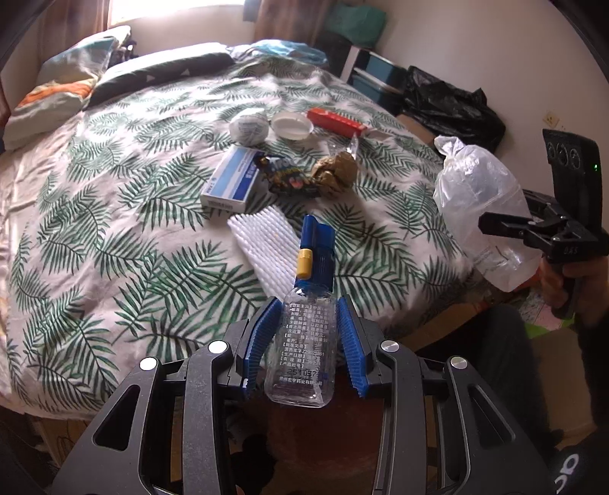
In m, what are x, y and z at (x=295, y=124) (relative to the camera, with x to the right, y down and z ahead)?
(-0.016, -0.275, 0.467)

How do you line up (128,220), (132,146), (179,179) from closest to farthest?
(128,220) < (179,179) < (132,146)

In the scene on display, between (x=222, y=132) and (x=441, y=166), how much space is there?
566mm

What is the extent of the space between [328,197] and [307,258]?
251mm

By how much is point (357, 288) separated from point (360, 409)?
358 mm

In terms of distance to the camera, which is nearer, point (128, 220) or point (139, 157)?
point (128, 220)

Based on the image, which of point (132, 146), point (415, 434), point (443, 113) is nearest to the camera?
point (415, 434)

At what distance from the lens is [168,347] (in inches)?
7.61

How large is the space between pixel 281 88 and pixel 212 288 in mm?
667

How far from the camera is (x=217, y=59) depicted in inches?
25.74

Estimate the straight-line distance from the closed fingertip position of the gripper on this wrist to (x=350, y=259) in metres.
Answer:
0.181

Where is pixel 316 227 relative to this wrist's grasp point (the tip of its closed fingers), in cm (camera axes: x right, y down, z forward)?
(0.9, -4.7, 0.3)

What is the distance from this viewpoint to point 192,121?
1.455 ft

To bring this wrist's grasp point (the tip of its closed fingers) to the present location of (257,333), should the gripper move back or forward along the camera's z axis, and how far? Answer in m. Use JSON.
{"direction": "back", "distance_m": 0.040}

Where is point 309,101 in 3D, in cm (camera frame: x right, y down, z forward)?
(2.2, -43.6, 59.5)

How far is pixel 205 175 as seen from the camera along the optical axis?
1.138ft

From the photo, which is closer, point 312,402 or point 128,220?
point 312,402

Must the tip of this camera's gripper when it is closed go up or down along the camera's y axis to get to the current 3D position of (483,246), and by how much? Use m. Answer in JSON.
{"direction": "up", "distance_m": 0.037}

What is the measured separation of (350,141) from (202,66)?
719mm

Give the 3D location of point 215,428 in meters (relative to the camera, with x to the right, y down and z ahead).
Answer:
(-0.022, 0.046, 0.043)

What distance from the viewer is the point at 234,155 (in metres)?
0.351

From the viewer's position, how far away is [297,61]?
29.15 inches

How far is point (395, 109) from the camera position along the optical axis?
1339 millimetres

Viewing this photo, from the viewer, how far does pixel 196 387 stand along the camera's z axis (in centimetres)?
5.7

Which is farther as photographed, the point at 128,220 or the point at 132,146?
the point at 132,146

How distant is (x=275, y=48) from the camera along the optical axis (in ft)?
2.712

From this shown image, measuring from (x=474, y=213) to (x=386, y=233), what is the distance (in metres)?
0.192
